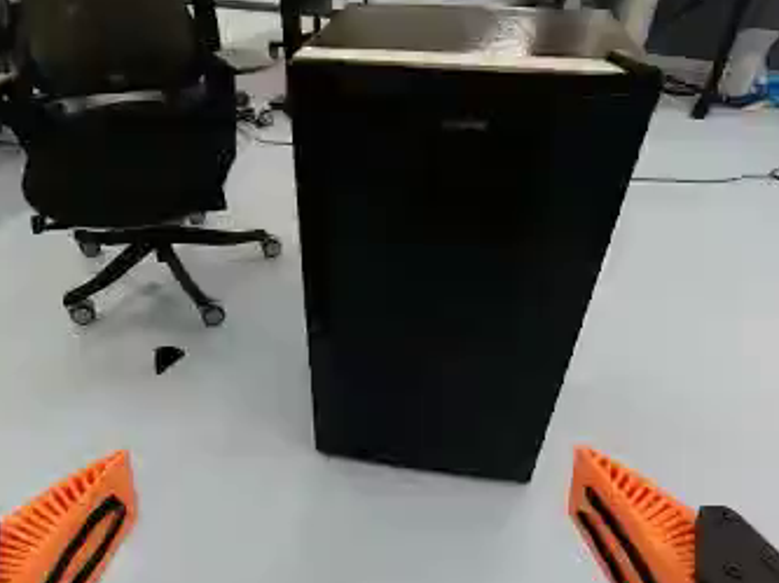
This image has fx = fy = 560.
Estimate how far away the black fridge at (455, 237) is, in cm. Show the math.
True size ≈ 44.7 cm
Opposite edges: (298, 221), (603, 253)
Size in pixels = √((603 − 298)² + (253 − 221)²) = 307 px
Depth = focal length × true size ÷ size in pixels = 560 × 44.7 ÷ 307 = 81.5 cm
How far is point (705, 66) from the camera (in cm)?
301.5
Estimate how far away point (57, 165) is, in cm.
123.7
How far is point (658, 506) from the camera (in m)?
0.144
